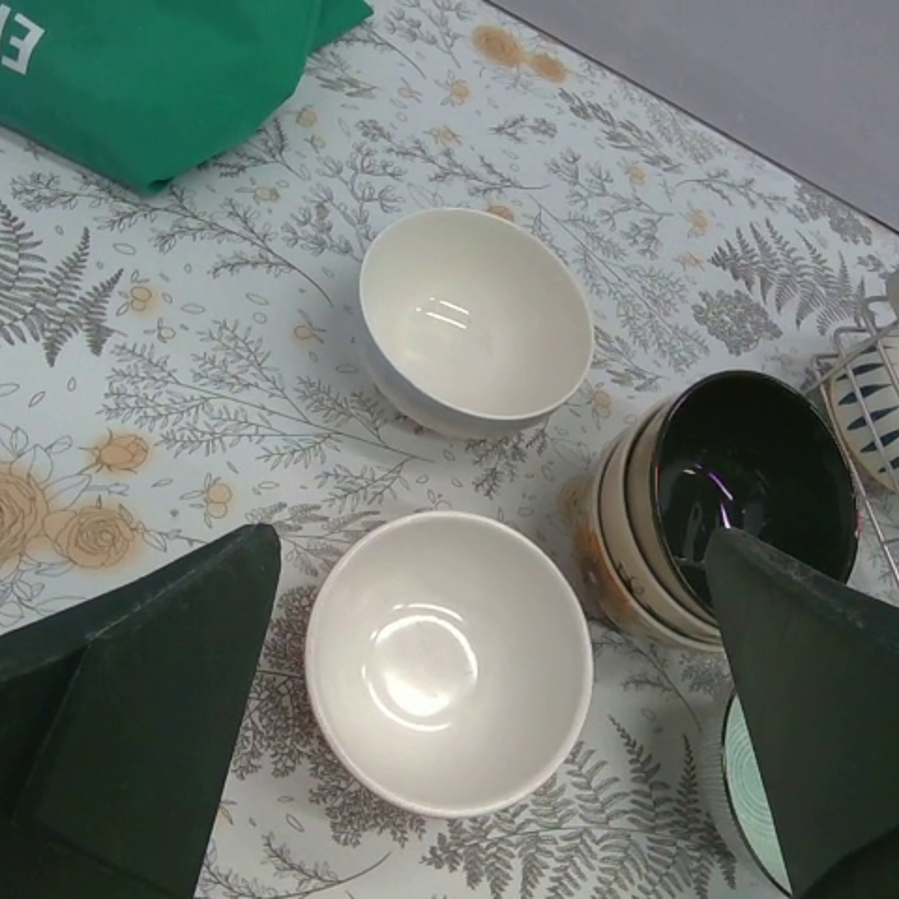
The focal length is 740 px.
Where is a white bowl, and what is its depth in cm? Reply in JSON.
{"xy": [448, 650], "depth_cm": 33.0}
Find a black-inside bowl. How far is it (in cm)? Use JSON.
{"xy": [748, 457], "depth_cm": 34.7}
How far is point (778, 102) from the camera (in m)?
0.591
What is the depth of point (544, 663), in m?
0.316
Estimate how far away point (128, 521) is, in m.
0.312
